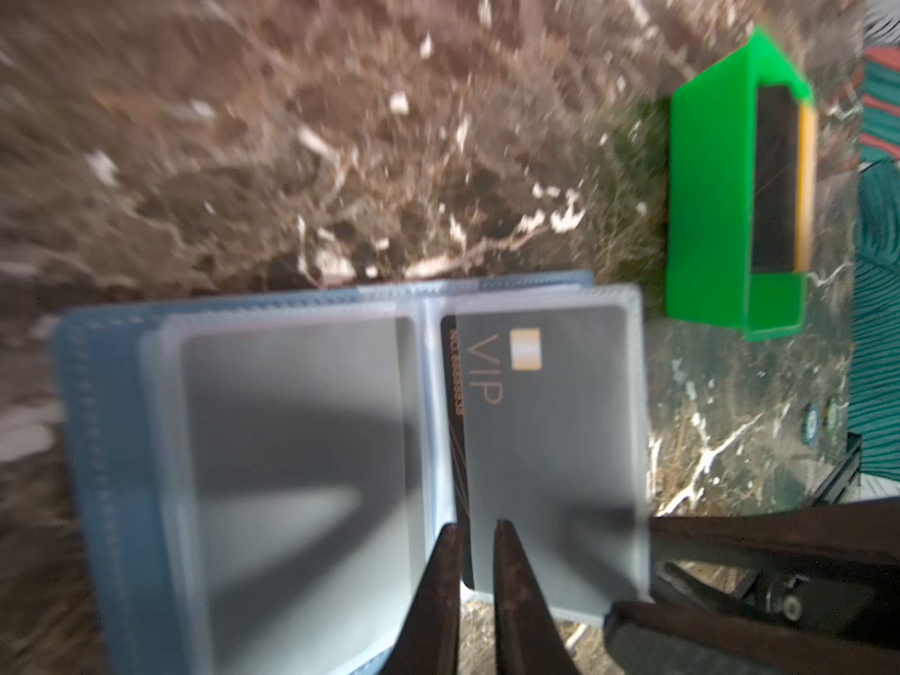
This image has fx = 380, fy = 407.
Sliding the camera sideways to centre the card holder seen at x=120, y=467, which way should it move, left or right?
Left.
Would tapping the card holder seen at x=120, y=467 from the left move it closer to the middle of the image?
Yes.
